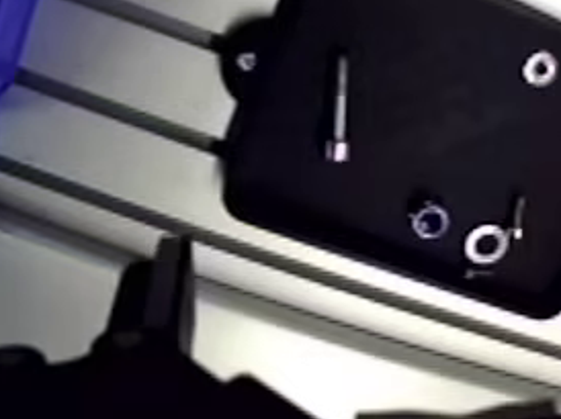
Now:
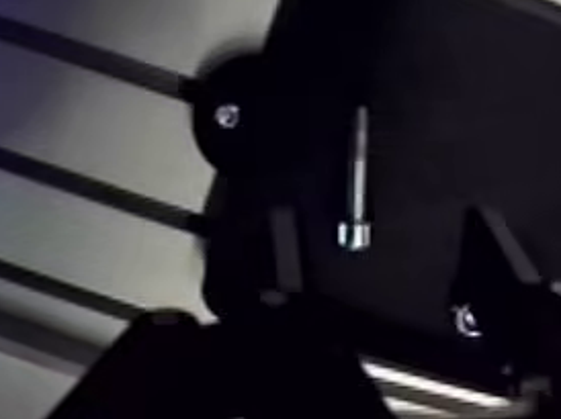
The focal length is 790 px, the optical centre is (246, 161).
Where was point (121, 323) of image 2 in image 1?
[154, 231]
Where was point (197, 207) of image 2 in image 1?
[220, 133]
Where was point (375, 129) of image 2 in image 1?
[353, 74]
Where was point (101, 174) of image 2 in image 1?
[148, 107]
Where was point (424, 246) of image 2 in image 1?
[389, 166]
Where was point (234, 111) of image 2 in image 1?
[252, 57]
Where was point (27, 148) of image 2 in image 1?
[91, 86]
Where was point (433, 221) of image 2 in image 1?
[395, 147]
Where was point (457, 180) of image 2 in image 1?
[413, 115]
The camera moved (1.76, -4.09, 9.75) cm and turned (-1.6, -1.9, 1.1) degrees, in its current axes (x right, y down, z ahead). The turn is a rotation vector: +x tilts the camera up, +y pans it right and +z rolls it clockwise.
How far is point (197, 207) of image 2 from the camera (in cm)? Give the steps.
In image 1: (220, 133)
Lens distortion: small
With the camera's turn undone = (220, 133) rotated by (1.6, 1.9, -1.1) degrees = (245, 111)
Shift in y = 111 - 207 = -96 px
Pixels from centre = 111 - 161 = -50 px
Depth = (focal length * move down - pixels from centre * move ahead) / shift = (790 * (-4.09) - (-50) * 9.75) / (-96) = (-3231.1 - (-487.5)) / (-96) = -2743.6 / (-96) = 28.6 cm
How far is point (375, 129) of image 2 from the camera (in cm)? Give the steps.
In image 1: (353, 74)
Lens distortion: small
With the camera's turn undone = (353, 74) rotated by (1.6, 1.9, -1.1) degrees = (378, 49)
Shift in y = 49 - 129 = -80 px
Pixels from centre = 49 - 161 = -112 px
Depth = (focal length * move down - pixels from centre * move ahead) / shift = (790 * (-4.09) - (-112) * 9.75) / (-80) = (-3231.1 - (-1092)) / (-80) = -2139.1 / (-80) = 26.7 cm
